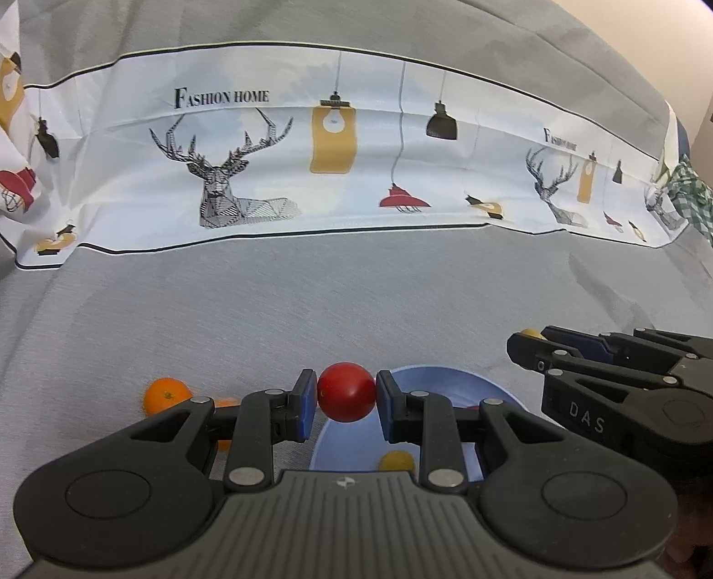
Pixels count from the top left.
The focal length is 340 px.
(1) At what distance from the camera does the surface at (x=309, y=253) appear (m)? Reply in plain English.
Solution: From where the picture was taken, the surface at (x=309, y=253) is about 0.367 meters away.
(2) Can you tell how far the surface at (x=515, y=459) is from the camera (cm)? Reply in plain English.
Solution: The surface at (x=515, y=459) is at a depth of 6.2 centimeters.
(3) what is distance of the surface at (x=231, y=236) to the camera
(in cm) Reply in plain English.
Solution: Measured from the camera, the surface at (x=231, y=236) is 36.1 centimeters away.
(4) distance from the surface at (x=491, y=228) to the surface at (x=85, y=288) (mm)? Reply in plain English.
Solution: The actual distance between the surface at (x=491, y=228) and the surface at (x=85, y=288) is close to 527 millimeters.
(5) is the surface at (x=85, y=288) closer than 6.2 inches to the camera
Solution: No
